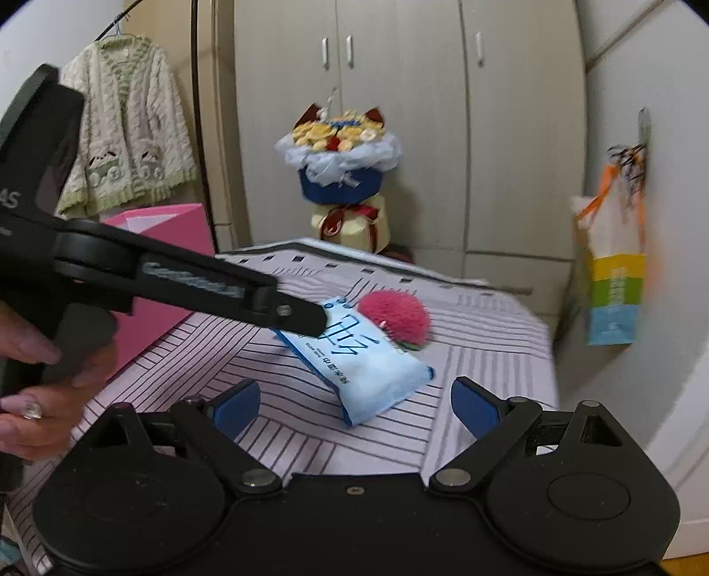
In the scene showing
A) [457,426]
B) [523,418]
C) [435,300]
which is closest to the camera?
[523,418]

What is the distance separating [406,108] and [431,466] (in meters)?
0.885

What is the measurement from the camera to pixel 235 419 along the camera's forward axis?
0.342 ft

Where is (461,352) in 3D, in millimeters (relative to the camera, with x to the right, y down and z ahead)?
(94, 40, 281)

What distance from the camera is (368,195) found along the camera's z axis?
727 mm

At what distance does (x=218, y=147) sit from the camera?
1080 millimetres

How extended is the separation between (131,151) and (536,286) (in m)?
1.425

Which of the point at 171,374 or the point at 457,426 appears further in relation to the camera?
the point at 171,374

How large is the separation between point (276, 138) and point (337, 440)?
3.164ft

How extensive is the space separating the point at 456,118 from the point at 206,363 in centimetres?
84.7

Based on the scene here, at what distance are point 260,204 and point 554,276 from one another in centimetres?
97.9

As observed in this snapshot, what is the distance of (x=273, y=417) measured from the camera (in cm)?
21.8

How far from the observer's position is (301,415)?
8.66 inches

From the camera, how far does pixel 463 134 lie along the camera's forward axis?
775 millimetres

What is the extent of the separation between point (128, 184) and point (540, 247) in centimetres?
133.1

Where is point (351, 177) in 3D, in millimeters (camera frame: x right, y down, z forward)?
(-8, -282, 675)

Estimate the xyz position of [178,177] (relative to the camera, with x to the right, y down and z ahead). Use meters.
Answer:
(-0.642, -0.474, 1.009)

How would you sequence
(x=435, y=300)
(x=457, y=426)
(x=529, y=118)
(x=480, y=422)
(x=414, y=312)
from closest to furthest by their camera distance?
(x=480, y=422) → (x=457, y=426) → (x=414, y=312) → (x=435, y=300) → (x=529, y=118)

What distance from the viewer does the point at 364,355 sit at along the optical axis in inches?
9.63

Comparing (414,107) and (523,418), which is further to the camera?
(414,107)

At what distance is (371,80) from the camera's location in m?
0.761

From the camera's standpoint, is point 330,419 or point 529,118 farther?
point 529,118

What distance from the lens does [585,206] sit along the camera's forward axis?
0.522 metres
